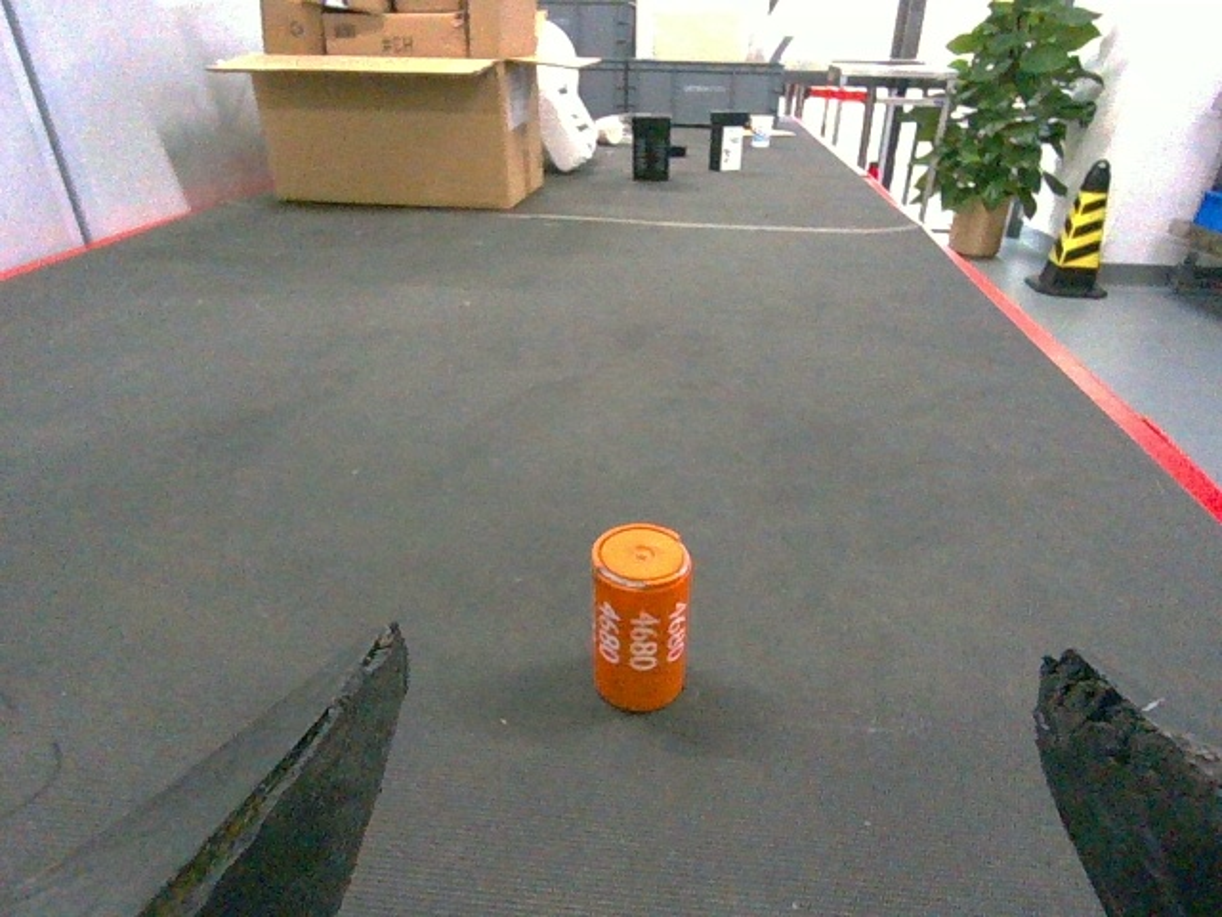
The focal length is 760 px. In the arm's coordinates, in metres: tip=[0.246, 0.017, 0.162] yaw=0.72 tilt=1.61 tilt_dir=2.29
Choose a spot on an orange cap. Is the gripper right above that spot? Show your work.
Orange cap: at (642, 618)
Going straight down, the gripper lands: below the image
Gap right in the image ≈ -0.004 m
Gap up in the image ≈ 0.188 m
Image right, in the arm's axes = (cos(yaw), sin(yaw)) = (cos(0.72), sin(0.72)) = (0.752, 0.659)
Image up, in the arm's axes = (-sin(yaw), cos(yaw)) = (-0.659, 0.752)
Move = gap right × image right + gap up × image up = -0.004 × (0.752, 0.659) + 0.188 × (-0.659, 0.752) = (-0.127, 0.139) m
New position = tip + move = (0.246, 0.017) + (-0.127, 0.139) = (0.119, 0.156) m
Distance to move = √((-0.127)² + 0.139²) = 0.188 m
Lined up (within 0.02 m)? 0.188 ≥ 0.02, so no
